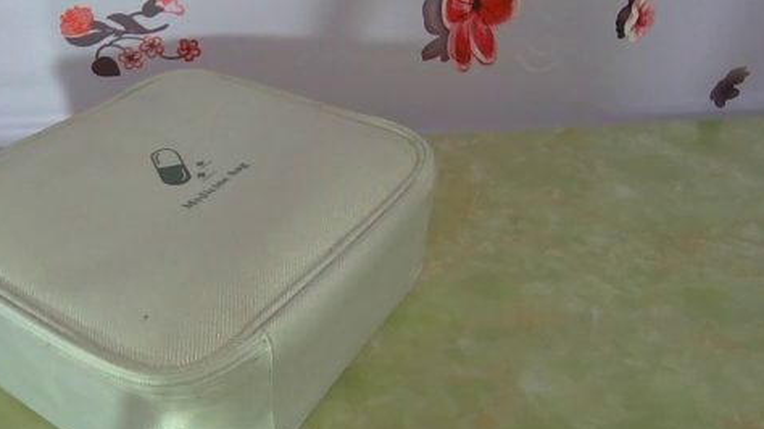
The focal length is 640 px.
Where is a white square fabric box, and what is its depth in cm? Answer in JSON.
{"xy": [170, 266], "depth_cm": 30.0}
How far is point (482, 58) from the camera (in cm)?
58.8
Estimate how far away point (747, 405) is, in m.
0.356
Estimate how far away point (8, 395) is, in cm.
35.8
